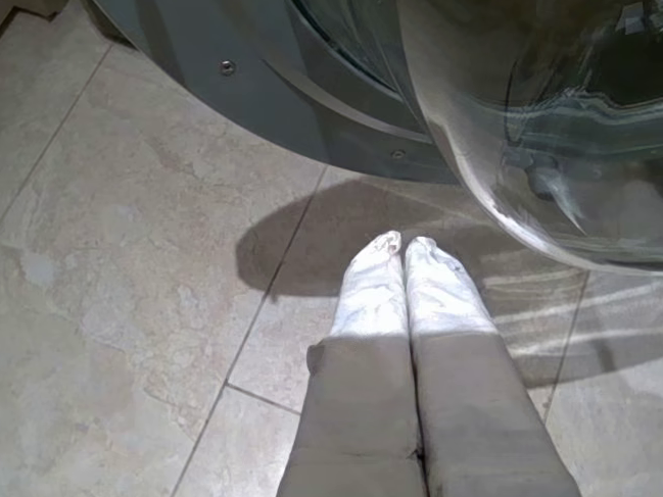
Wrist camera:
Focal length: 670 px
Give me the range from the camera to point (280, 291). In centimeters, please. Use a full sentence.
In camera coordinates, point (280, 291) has a depth of 79.7 centimeters.
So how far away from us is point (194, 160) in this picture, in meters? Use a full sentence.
Point (194, 160) has a depth from the camera of 0.863 meters.
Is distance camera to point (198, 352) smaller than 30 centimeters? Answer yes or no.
no
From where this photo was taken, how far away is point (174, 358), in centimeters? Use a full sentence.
The distance between the lens and point (174, 358) is 77.1 centimeters.
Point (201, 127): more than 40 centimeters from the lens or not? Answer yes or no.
yes
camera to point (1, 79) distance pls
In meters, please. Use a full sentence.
The distance from the camera to point (1, 79) is 0.923 meters.
